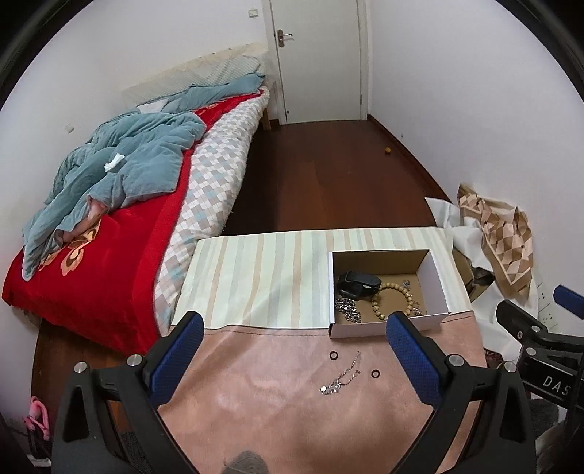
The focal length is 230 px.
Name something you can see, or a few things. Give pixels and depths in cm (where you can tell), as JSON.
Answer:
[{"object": "bed", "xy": [109, 218], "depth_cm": 52.3}, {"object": "white cardboard box", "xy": [433, 273], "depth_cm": 31.6}, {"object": "pink cloth", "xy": [274, 382], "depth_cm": 29.2}, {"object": "black case", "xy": [358, 282], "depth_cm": 33.4}, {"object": "striped cloth", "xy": [263, 276], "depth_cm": 41.6}, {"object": "thin silver chain", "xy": [341, 375]}]

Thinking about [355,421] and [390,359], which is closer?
[355,421]

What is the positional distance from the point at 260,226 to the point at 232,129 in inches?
20.13

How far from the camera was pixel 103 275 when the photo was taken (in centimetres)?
37.3

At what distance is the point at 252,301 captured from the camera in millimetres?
372

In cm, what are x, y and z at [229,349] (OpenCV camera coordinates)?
(-10.3, 16.3, 32.2)

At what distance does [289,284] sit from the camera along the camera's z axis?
0.394 meters

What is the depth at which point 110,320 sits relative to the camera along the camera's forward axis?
0.365m

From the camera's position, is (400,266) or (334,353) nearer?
(334,353)

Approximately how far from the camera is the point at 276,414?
0.848 ft

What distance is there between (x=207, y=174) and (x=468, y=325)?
77.7cm

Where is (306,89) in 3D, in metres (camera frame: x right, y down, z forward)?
(0.121, -1.557, 1.797)

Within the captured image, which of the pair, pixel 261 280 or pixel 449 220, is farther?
pixel 449 220

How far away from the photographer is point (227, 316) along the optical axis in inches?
14.54

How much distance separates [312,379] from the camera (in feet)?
0.956

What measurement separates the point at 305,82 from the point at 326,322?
221.6cm

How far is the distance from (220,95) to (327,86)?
1.069 m

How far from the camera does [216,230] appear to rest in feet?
1.818
